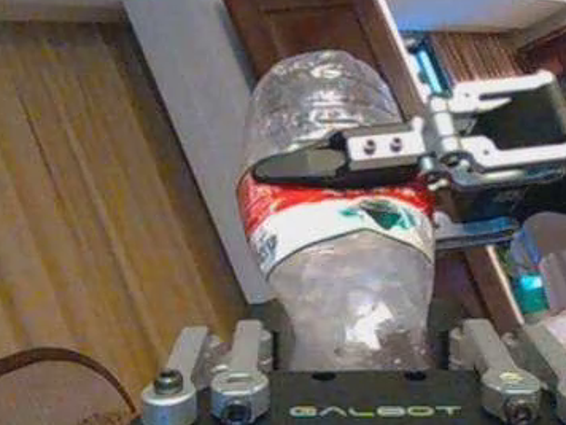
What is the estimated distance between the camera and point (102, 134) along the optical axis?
2.713 metres

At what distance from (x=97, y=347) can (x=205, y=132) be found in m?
0.890

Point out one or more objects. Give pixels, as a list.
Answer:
- bottle [321,109]

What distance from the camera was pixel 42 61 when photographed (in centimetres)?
263.6

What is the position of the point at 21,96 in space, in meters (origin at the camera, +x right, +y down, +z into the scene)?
(-1.031, -0.462, 2.509)

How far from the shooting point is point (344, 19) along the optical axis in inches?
97.20

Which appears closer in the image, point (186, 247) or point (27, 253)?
point (27, 253)

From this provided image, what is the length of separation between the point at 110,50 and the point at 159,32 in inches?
20.93

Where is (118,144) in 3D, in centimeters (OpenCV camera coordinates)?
(-71.2, -30.0, 275.5)

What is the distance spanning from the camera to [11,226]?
2.312 m

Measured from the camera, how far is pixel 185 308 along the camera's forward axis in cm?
270.6

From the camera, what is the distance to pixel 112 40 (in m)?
2.907

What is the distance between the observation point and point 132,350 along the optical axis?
2.484m

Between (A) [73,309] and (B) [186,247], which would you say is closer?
(A) [73,309]

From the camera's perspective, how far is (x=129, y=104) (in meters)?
2.867

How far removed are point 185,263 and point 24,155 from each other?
79.0 cm

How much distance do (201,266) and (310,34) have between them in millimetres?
1132
